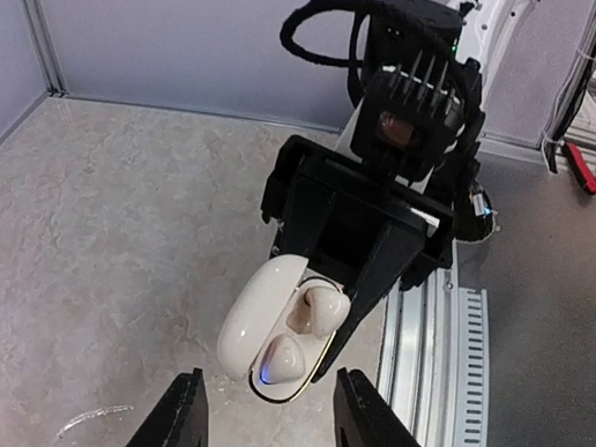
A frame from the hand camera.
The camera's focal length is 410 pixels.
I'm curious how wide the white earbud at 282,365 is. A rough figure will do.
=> 15 mm.
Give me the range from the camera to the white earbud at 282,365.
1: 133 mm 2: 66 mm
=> 1: 133 mm
